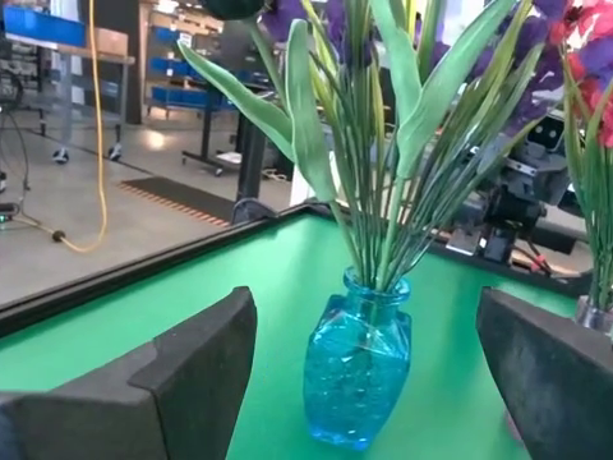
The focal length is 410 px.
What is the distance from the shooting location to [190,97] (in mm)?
5560

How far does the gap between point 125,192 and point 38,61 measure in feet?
7.261

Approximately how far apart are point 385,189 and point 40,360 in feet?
0.979

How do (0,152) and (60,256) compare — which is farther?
(0,152)

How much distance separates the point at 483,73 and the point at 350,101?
0.081 meters

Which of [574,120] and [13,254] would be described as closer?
[574,120]

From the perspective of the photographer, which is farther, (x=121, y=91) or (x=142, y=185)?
(x=121, y=91)

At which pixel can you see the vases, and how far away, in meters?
(362, 307), 0.270 meters

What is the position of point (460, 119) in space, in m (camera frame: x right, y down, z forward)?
(0.095, -0.068, 0.249)

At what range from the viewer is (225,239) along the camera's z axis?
2.019 ft

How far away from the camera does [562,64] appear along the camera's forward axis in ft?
0.784

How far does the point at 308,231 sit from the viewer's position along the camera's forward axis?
2.413 ft

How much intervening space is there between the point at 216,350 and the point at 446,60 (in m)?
0.167

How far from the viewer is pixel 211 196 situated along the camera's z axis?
368.2 centimetres

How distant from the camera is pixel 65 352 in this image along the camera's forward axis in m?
0.349

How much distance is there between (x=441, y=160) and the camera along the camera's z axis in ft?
0.838

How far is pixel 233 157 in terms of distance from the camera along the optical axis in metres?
4.634

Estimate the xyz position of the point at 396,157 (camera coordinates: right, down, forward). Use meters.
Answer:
(0.053, -0.042, 0.239)
